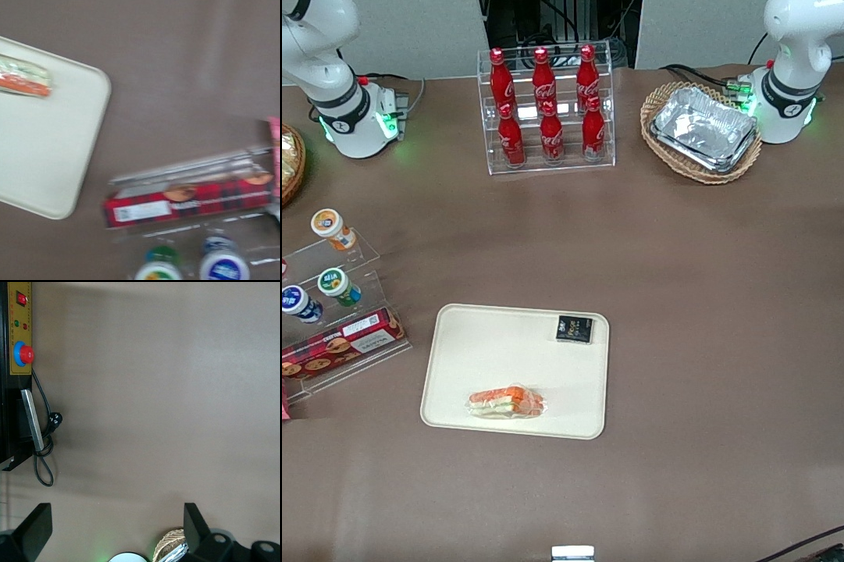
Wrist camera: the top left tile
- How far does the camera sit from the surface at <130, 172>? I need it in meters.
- 0.60m
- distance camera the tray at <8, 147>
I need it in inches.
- 25in
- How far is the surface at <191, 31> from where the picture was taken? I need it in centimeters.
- 58cm
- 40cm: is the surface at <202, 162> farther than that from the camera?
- yep
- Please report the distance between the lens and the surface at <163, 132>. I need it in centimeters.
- 59cm
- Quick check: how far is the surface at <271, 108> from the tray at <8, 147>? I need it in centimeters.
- 45cm
